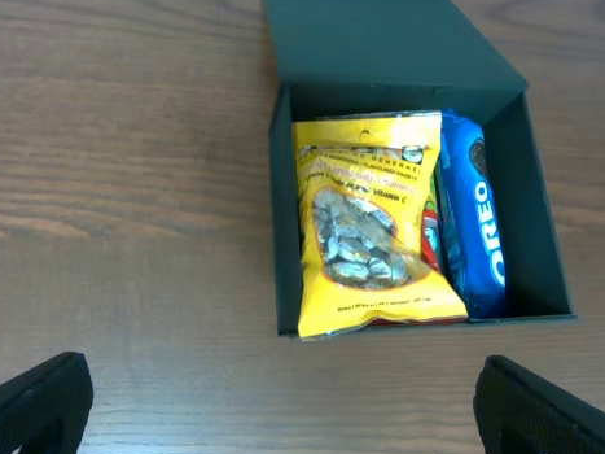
Q1. between the spot at pixel <490, 415> and the spot at pixel <271, 110> which is further from camera
1: the spot at pixel <271, 110>
2: the spot at pixel <490, 415>
A1. 1: the spot at pixel <271, 110>

Q2. What's the depth of the spot at pixel <384, 135> in this frame?
1: 4.7 inches
2: 12.2 inches
3: 7.5 inches
A2. 2: 12.2 inches

Q3. Based on this photo, what's the distance between the spot at pixel <271, 110> and the spot at pixel <490, 415>?
1: 8.6 inches
2: 13.2 inches
A3. 2: 13.2 inches

Q4. Q: distance between the spot at pixel <0, 210> and the spot at pixel <227, 407>?
1: 16.6 inches
2: 9.3 inches
A4. 2: 9.3 inches

Q5. For this image, is the spot at pixel <0, 210> less than 7.4 inches away from the camera?
1: No
2: Yes
A5. 1: No

Q6. What is the true 3D distance from the spot at pixel <114, 308> to the spot at pixel <384, 135>?
1: 9.5 inches
2: 5.4 inches
A6. 1: 9.5 inches

